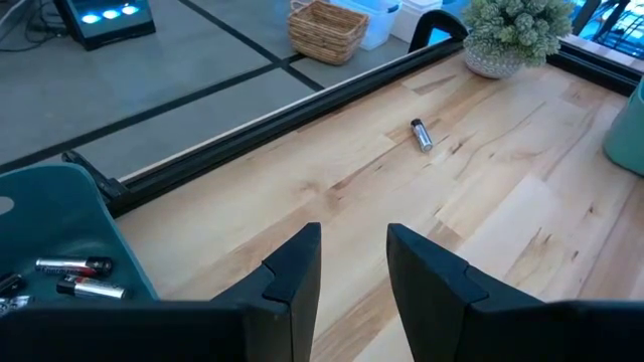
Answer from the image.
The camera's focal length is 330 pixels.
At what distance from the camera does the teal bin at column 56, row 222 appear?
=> 24.6 cm
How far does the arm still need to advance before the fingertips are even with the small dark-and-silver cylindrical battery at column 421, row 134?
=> 30.1 cm
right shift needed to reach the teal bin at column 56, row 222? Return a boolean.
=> false
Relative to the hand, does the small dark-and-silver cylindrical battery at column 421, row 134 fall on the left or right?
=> right
